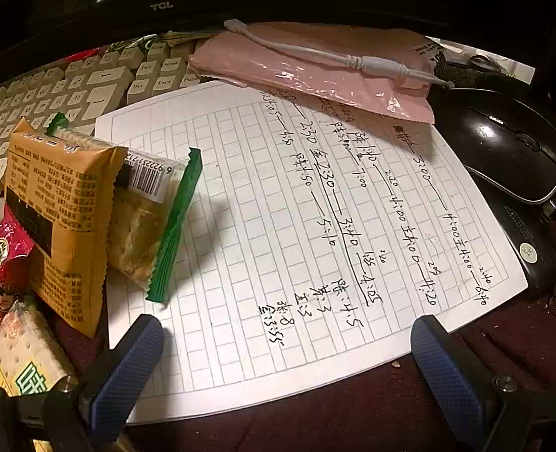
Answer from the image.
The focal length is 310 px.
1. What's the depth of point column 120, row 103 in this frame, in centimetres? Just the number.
17.1
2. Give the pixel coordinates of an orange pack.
column 62, row 216
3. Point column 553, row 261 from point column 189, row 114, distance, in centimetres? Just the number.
20.3
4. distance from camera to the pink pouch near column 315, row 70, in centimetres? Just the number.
14.5
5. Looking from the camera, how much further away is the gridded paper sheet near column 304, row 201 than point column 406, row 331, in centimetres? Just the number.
2.2
